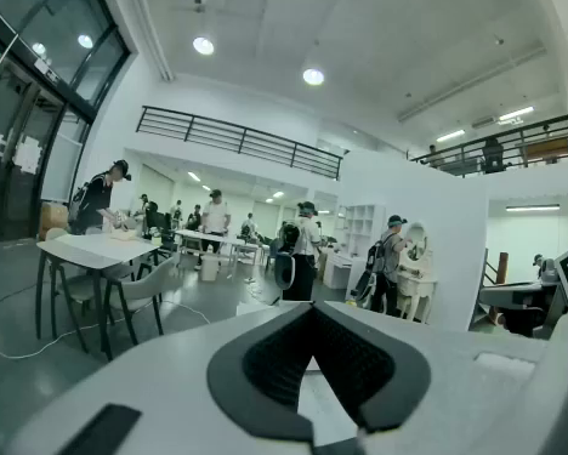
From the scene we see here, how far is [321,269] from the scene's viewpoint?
4.39 m

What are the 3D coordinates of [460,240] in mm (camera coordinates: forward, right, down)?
(1806, 2345, 240)

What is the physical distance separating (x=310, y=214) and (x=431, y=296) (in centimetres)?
213.5

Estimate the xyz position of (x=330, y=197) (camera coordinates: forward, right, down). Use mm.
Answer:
(5395, 1412, -921)

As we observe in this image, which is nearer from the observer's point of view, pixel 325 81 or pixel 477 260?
pixel 477 260

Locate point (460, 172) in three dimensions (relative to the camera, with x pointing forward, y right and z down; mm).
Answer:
(2942, 4024, -1199)

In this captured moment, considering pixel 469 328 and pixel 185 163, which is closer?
pixel 469 328

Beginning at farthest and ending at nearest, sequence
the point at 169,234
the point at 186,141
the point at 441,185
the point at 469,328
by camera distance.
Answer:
the point at 186,141 → the point at 169,234 → the point at 441,185 → the point at 469,328

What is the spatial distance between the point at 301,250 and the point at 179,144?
4449 millimetres

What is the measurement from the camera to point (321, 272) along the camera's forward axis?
437.7cm

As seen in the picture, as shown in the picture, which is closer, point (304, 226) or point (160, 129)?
point (304, 226)

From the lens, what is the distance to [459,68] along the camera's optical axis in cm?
248.2

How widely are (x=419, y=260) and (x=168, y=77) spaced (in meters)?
7.77

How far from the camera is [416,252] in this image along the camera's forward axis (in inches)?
93.12

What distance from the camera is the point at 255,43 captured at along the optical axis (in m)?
3.63

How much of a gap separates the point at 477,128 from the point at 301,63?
6.34 m

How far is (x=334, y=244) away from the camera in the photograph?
4.55m

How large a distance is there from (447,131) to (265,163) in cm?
712.5

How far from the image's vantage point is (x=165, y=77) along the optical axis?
4.14 meters

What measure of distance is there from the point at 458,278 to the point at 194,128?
21.385ft

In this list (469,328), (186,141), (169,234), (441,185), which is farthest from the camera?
(186,141)

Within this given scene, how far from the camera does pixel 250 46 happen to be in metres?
3.73

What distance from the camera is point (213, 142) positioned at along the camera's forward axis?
4.67 meters
